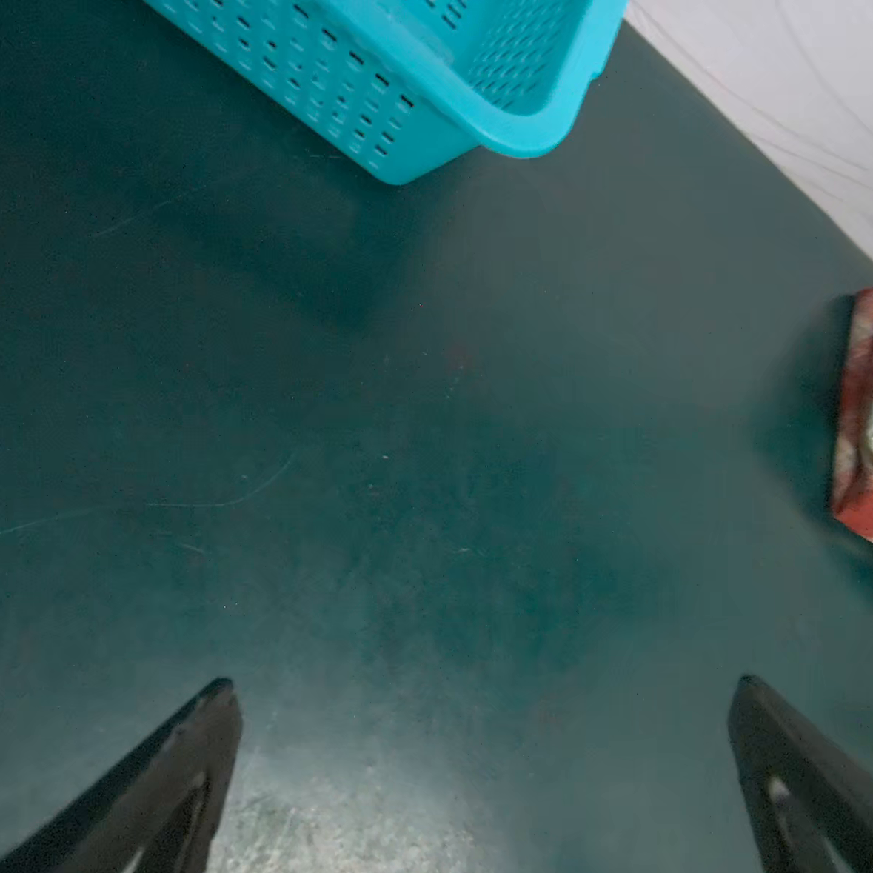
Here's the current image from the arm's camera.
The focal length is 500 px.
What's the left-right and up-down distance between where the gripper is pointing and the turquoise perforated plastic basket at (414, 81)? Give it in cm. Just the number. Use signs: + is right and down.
[-2.2, -11.1]
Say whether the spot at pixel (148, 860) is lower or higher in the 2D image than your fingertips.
lower
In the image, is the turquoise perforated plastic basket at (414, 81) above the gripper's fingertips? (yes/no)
yes
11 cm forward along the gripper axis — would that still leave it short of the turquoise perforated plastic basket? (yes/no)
yes
